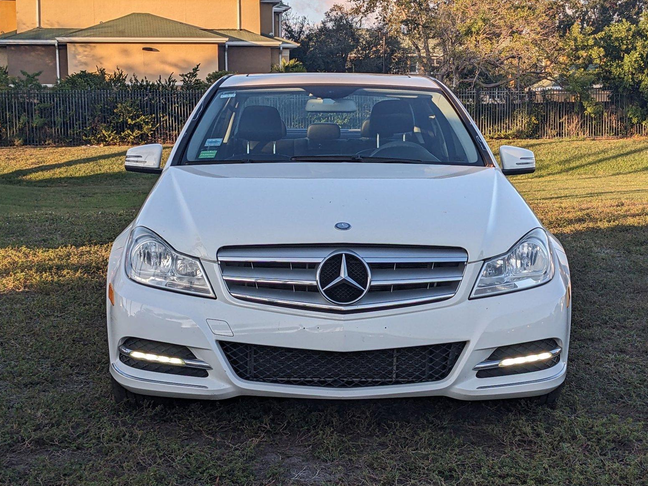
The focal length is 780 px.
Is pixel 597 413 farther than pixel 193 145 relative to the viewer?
No

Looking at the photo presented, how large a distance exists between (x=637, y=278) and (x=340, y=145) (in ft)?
10.2

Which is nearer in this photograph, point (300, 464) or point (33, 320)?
point (300, 464)

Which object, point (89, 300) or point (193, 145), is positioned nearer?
point (193, 145)

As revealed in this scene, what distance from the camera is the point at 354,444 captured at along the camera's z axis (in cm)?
320

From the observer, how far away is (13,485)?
9.22 ft

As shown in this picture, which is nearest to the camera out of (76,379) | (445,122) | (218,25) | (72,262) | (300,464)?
(300,464)

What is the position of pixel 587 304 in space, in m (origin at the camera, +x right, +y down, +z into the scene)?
(1.86, 0.43, 5.53)

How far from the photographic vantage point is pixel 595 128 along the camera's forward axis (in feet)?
80.6

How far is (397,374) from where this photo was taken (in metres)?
3.11

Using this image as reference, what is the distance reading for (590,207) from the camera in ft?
35.2

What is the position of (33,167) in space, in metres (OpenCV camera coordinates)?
(-6.95, -1.80, 18.72)

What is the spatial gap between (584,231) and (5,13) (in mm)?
36467

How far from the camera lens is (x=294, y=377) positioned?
3105mm

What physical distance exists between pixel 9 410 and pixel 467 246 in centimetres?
213

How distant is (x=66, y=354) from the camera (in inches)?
169

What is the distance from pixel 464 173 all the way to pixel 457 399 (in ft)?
4.31

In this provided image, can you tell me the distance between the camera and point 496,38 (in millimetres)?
28114

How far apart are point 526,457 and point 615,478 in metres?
0.33

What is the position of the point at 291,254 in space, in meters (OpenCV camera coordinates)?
(-0.13, 0.04, 3.11)

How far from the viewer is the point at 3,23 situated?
125 ft

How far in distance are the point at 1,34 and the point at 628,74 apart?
26.8 meters

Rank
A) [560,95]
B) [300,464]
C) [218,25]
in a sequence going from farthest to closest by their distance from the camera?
[218,25] > [560,95] > [300,464]
